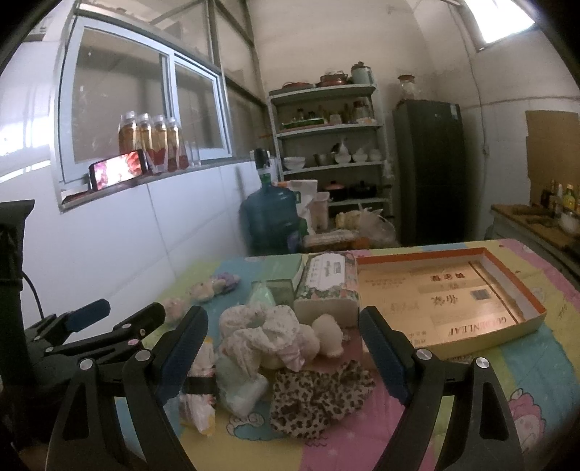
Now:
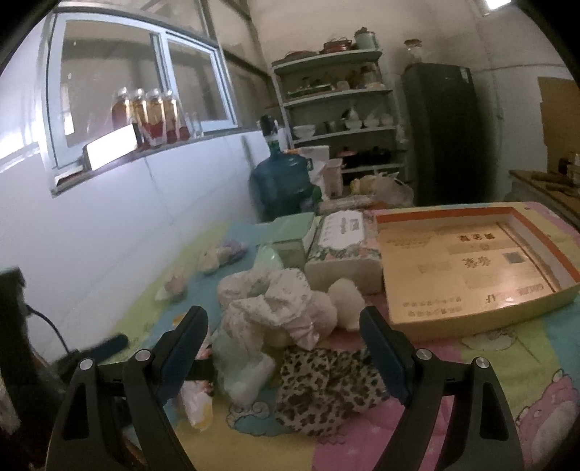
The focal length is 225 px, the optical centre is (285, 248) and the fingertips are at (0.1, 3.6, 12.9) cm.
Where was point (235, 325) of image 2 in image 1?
[239, 350]
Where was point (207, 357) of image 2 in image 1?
[211, 376]
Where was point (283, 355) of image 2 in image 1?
[275, 376]
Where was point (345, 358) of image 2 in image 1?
[325, 378]
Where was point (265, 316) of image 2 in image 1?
[264, 344]
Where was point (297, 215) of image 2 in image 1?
[287, 255]
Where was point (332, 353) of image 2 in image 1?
[315, 374]
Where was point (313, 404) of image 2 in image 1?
[300, 413]
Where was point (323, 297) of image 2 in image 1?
[309, 330]
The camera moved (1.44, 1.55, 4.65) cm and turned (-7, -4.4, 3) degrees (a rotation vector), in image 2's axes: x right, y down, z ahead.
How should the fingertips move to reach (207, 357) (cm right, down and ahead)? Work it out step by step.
In image 1: (211, 376)
Lens distortion: significant, but it mostly cancels in the depth
Without the rotation = (211, 376) rotated by (7, 4.4, -3) degrees = (239, 343)
Disparity in x = 239 − 207 = 32 px
Pixels from centre = 239 − 285 = -46 px
Depth = (focal length × move right − pixels from centre × move ahead) ÷ disparity = (225 × 1.44 − (-46) × 4.65) ÷ 32 = (324 − (-213.9)) ÷ 32 = 537.9 ÷ 32 = 16.8 cm
Right of the camera ≈ -6.7 cm
Down from the camera ≈ 9.4 cm
From the fingertips = (right, down, depth) − fingertips = (-6.7, 9.4, 16.8) − (0.1, 3.6, 12.9) = (-6.8, 5.8, 3.9) cm
Would closing now pinch that exact spot? no
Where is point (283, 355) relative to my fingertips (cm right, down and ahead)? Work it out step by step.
In image 1: (275, 376)
Lens distortion: significant, but it mostly cancels in the depth
Without the rotation = (275, 376) rotated by (7, 4.4, -3) degrees = (298, 342)
Disparity in x = 298 − 283 = 15 px
Pixels from centre = 298 − 285 = 13 px
Depth = (focal length × move right − pixels from centre × move ahead) ÷ disparity = (225 × 1.44 − 13 × 4.65) ÷ 15 = (324 − 60.45) ÷ 15 = 263.55 ÷ 15 = 17.6 cm
Right of the camera ≈ -0.2 cm
Down from the camera ≈ 9.2 cm
From the fingertips = (right, down, depth) − fingertips = (-0.2, 9.2, 17.6) − (0.1, 3.6, 12.9) = (-0.3, 5.6, 4.7) cm
Would closing now pinch that exact spot? no
